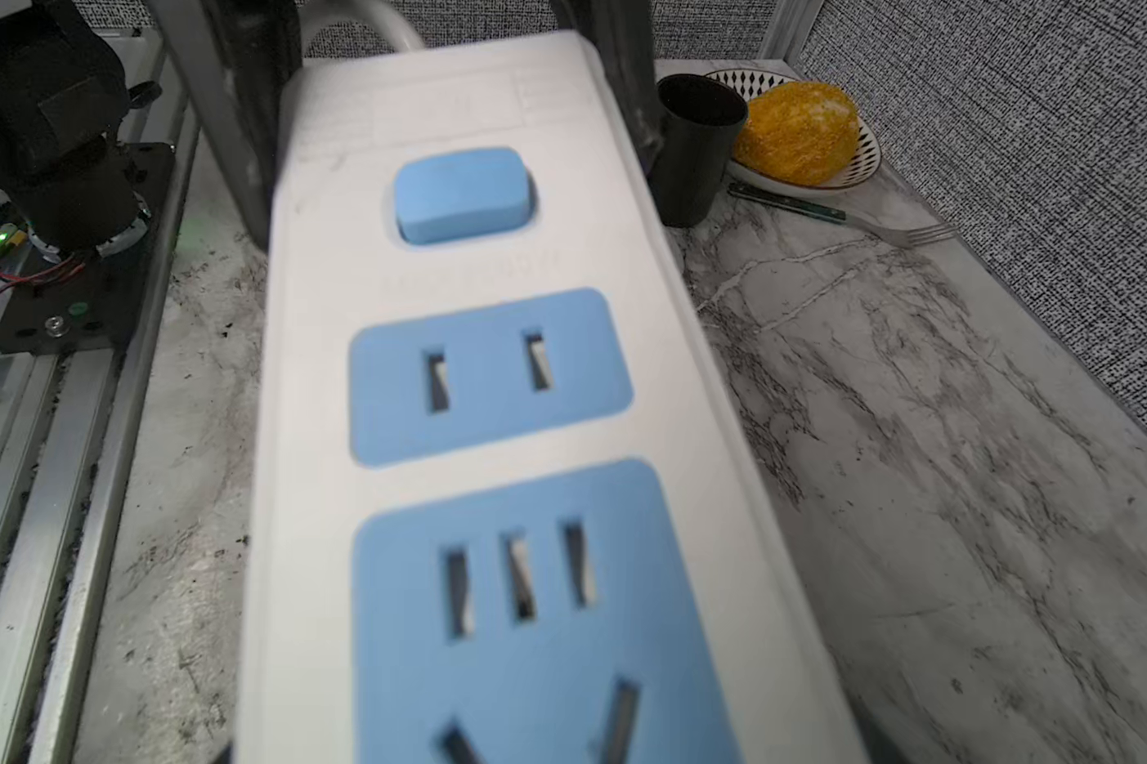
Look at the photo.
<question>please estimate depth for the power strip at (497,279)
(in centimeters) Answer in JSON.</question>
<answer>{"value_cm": 8.2}</answer>
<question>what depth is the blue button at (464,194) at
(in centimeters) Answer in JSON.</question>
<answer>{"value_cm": 8.5}</answer>
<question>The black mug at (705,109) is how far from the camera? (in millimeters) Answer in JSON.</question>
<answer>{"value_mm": 510}</answer>
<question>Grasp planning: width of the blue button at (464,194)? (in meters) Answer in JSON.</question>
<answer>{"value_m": 0.014}</answer>
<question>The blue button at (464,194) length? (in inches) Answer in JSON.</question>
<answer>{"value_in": 0.8}</answer>
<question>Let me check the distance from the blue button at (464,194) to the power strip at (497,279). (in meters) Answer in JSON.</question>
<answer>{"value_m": 0.014}</answer>
